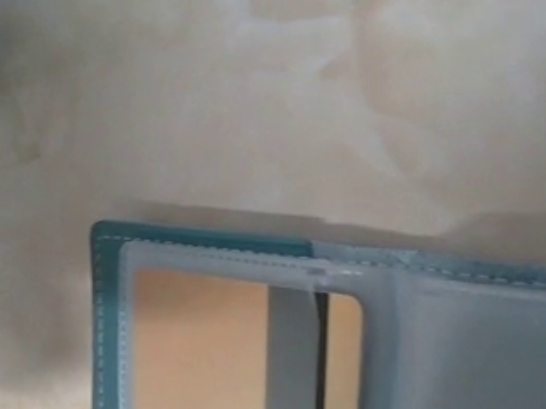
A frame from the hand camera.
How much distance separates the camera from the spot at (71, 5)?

168 mm

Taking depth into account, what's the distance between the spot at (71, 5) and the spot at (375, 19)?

84 mm

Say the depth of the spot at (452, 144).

106 mm

